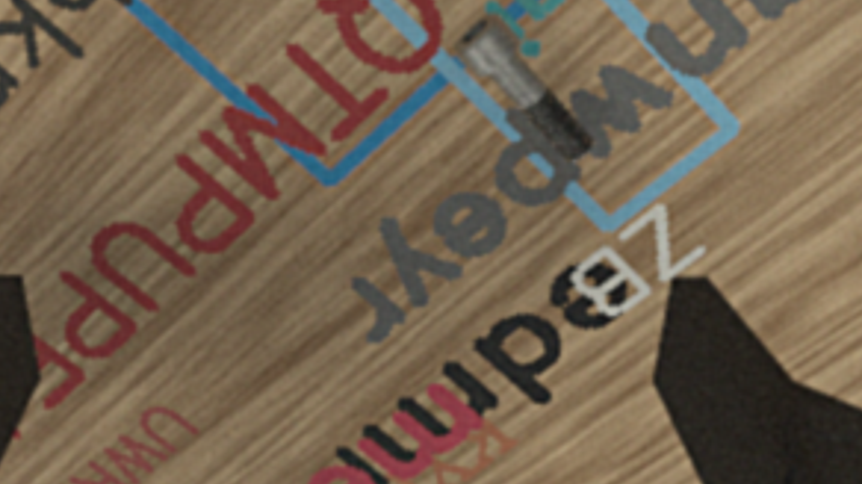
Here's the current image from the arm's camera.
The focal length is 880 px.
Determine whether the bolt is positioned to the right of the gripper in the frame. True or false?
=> true
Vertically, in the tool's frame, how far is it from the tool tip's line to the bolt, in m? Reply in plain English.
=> Estimate: 0.013m up.
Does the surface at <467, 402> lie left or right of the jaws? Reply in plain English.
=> It's right for the surface at <467, 402>.
